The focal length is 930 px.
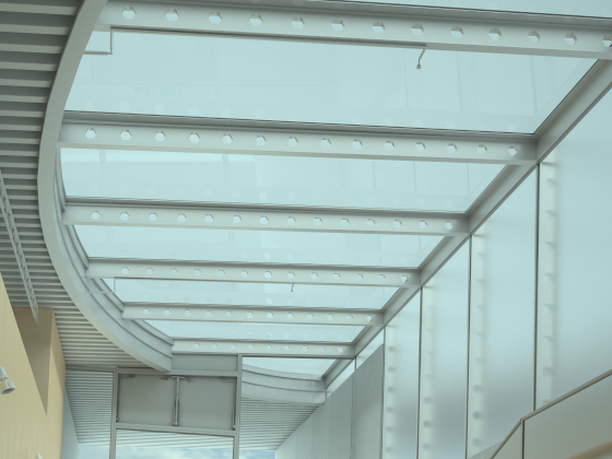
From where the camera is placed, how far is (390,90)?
29.0 ft

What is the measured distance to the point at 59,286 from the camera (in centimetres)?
1154

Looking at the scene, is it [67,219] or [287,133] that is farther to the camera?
[67,219]

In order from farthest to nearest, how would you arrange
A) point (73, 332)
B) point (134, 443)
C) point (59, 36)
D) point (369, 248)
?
point (134, 443) > point (73, 332) > point (369, 248) > point (59, 36)

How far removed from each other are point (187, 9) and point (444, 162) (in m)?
3.50

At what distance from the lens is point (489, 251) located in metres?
10.6

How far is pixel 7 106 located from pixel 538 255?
4847 millimetres

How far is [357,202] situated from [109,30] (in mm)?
4127

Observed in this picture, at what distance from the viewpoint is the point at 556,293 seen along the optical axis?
28.7 feet

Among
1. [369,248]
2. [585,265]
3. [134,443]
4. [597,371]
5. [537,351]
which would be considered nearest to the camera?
[597,371]

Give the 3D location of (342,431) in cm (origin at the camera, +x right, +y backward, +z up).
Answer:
(64, -1535, -315)

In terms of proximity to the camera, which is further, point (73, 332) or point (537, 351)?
point (73, 332)

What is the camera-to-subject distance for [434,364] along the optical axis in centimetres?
1179

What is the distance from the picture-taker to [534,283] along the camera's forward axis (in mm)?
9241

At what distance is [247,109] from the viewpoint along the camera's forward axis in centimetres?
899

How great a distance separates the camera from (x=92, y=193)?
408 inches

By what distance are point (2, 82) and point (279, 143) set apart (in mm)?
2690

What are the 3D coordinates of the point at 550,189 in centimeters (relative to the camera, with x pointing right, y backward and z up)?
(222, -934, 31)

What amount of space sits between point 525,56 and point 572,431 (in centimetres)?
454

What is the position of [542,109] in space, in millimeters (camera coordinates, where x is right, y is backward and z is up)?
(2082, -9299, 962)

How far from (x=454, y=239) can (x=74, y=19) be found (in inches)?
236

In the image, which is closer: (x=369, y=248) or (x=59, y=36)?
(x=59, y=36)

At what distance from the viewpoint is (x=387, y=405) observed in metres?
13.6
